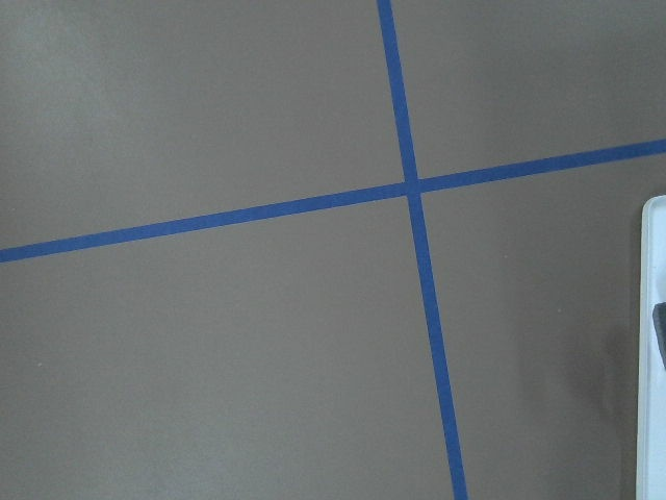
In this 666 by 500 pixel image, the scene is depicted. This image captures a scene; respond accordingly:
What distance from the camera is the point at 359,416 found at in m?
0.37

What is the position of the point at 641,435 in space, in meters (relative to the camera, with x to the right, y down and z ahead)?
(0.227, 0.135, 0.355)

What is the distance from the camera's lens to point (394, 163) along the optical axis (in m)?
0.36

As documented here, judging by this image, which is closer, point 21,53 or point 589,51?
point 589,51

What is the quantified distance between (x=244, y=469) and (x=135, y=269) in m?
0.18

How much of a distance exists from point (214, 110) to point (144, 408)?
0.789ft

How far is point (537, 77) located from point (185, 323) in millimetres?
324

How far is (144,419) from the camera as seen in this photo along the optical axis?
1.259ft

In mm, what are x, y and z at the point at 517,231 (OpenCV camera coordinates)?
(137, -16, 359)

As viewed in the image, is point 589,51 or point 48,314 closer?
point 589,51

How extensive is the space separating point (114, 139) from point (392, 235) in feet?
0.75

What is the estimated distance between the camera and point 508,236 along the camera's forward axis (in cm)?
36.0

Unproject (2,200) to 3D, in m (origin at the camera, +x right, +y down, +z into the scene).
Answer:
(-0.266, -0.042, 0.387)

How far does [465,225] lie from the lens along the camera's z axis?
1.187 ft

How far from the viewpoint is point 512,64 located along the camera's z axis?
0.36 meters

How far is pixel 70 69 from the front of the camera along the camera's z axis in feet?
1.25

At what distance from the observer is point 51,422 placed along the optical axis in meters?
0.39

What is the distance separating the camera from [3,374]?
0.39 meters

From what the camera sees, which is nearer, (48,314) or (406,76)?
(406,76)

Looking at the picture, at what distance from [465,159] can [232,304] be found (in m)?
0.21

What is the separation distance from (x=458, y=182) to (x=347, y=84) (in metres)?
0.11
